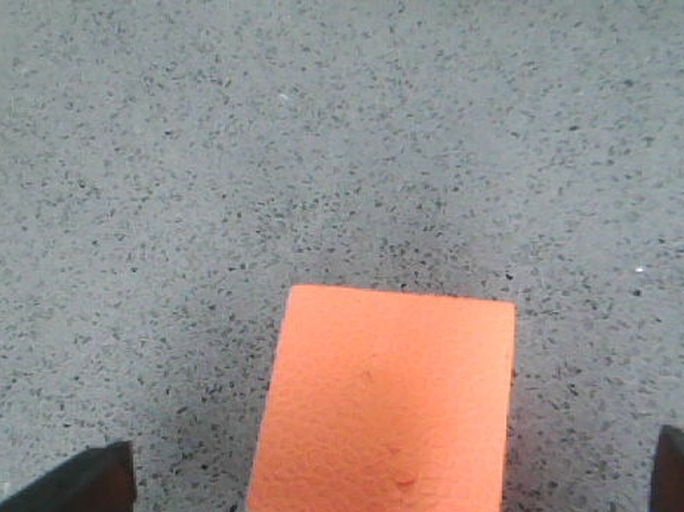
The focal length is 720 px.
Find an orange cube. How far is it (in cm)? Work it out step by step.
Location: (384, 425)
Edge pixels: (267, 406), (504, 431)
Span in the image = √((504 - 267)² + (431 - 406)²) = 238 px
Physical span ≈ 5.8 cm
Depth = focal length · physical span / span in the image = 720 · 5.8 / 238 = 17.5 cm
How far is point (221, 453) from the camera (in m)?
0.243
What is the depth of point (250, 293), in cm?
26.3
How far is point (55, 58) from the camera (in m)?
0.319
